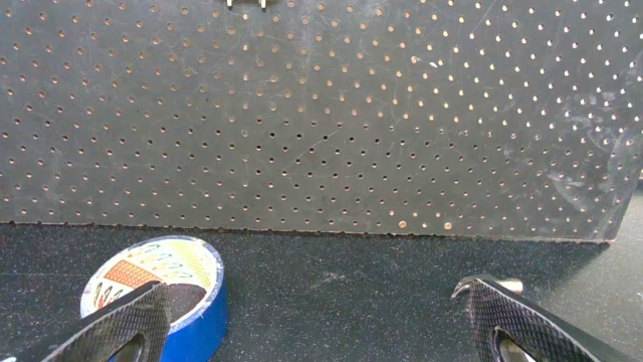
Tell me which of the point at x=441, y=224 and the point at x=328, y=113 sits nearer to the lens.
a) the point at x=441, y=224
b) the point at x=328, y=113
b
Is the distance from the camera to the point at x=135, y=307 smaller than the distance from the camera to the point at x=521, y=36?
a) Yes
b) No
a
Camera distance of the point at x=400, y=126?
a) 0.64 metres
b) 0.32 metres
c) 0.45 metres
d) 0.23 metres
b
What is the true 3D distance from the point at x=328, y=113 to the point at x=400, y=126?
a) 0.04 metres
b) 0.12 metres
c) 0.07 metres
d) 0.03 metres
c
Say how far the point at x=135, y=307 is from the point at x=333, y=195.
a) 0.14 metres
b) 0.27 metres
b
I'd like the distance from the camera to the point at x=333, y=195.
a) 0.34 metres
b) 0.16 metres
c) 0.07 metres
a
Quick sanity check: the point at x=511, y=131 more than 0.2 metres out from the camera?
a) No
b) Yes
b
